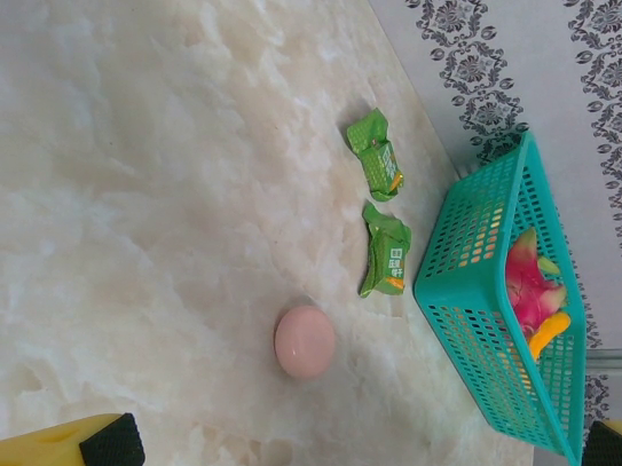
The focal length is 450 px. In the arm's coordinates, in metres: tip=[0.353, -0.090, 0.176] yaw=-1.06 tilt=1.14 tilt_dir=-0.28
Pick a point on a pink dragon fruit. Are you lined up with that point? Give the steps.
Pink dragon fruit: pixel (535, 298)
Going straight down, the gripper lands at: (23, 410)
Error right in the image ≈ 0.425 m
Error up in the image ≈ 0.104 m
Image right, in the arm's axes = (cos(yaw), sin(yaw)) = (cos(-1.06), sin(-1.06)) = (0.489, -0.872)
Image up, in the arm's axes = (-sin(yaw), cos(yaw)) = (0.872, 0.489)
Move = error right × image right + error up × image up = 0.425 × (0.489, -0.872) + 0.104 × (0.872, 0.489) = (0.299, -0.320) m
New position = tip + move = (0.353, -0.090) + (0.299, -0.320) = (0.652, -0.410) m
Length of the move = √(0.299² + (-0.320)²) = 0.438 m
Lined up (within 0.02 m)? 0.438 ≥ 0.02, so no
